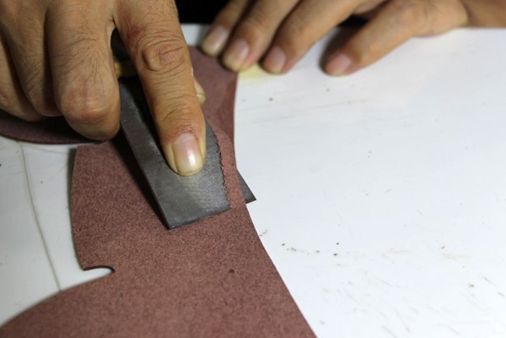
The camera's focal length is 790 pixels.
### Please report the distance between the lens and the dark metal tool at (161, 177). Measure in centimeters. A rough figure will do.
24 cm.

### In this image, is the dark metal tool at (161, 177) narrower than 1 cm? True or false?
False.

